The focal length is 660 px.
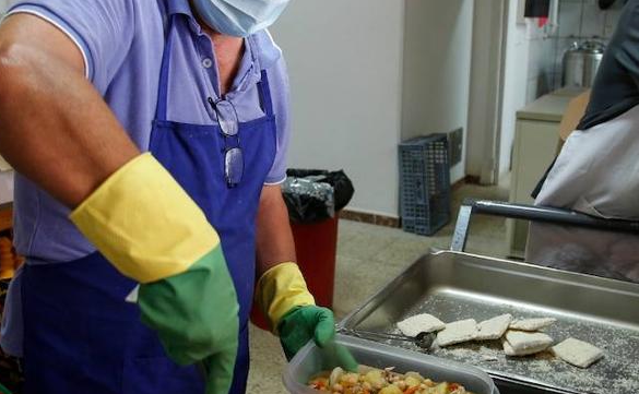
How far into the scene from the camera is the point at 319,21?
4.78m

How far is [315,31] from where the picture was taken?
4.81 m

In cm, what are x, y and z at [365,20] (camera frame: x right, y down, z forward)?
(34, -124, 458)

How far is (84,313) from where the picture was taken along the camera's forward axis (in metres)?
1.15

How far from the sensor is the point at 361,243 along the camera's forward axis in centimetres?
445

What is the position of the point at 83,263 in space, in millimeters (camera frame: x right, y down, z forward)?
(-370, 105, 1135)

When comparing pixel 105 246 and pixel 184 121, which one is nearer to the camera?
pixel 105 246

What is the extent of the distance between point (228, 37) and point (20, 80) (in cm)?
48

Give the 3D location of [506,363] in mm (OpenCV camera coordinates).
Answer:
(350, 312, 1199)

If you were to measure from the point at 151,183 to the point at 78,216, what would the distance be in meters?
0.09

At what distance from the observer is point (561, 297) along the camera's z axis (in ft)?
4.62

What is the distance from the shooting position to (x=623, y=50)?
154 centimetres

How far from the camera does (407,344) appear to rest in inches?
49.1

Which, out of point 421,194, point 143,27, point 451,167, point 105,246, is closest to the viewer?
point 105,246

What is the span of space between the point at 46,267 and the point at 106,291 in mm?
128

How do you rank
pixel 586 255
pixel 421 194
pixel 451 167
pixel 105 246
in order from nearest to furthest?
pixel 105 246
pixel 586 255
pixel 421 194
pixel 451 167

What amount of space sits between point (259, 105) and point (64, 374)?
568 millimetres

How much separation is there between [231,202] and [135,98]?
24 cm

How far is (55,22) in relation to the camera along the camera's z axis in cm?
91

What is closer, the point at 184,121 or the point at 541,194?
the point at 184,121

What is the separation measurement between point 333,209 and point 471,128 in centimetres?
303

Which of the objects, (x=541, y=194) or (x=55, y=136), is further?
(x=541, y=194)

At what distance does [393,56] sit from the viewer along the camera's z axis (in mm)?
4519
